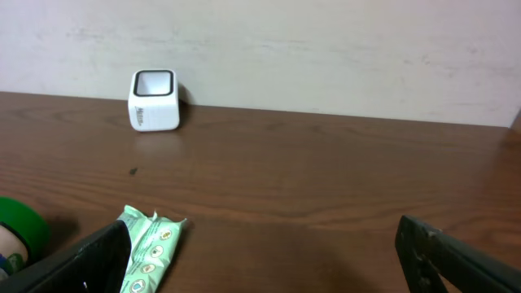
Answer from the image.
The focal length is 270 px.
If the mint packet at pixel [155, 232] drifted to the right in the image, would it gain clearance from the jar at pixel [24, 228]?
Yes.
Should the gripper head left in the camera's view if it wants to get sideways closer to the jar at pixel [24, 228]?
Yes.
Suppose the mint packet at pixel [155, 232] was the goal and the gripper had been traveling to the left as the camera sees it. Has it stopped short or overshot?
Stopped short.
